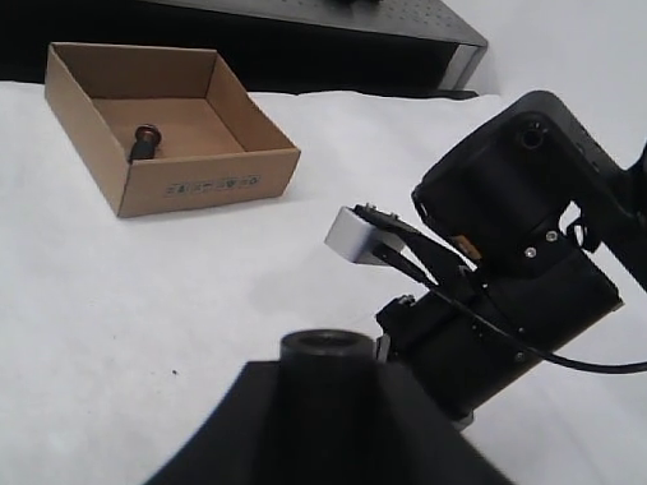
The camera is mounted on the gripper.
If arms enter from the left and right edges of the photo and the nearer arm always does the grasp, should the left arm take the white cloth at pixel [61, 313]?
1) yes 2) no

1

Which way should I slide the crop box to centre the box at pixel [215, 156], right or left?
1) left 2) right

1

